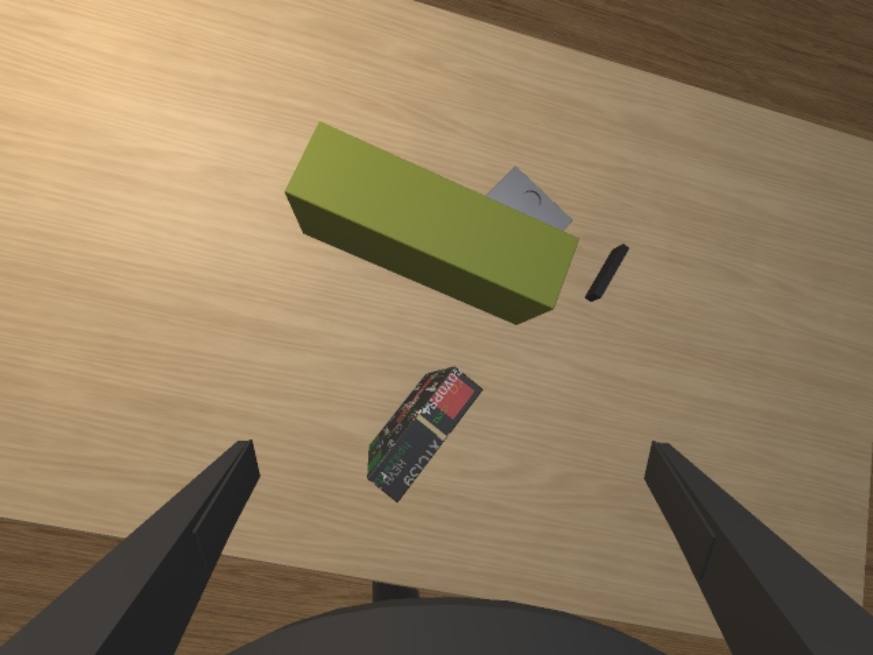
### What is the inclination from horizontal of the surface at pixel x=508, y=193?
0 deg.

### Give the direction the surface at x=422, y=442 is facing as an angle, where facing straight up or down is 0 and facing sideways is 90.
0 deg.

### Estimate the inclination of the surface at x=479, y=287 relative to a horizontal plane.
90 deg.

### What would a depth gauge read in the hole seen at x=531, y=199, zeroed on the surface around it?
4 mm.

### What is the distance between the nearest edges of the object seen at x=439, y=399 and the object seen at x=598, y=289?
175 mm.

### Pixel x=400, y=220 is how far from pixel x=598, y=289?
219 mm.

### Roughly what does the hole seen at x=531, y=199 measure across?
20 mm.

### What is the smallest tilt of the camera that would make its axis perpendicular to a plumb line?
79 deg.

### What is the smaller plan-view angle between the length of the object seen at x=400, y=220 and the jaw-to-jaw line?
22 deg.

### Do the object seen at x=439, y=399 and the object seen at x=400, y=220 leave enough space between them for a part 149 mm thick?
No.

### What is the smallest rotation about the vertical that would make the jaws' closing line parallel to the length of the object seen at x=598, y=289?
58 deg.

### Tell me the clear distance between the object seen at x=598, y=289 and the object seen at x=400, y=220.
57 mm.

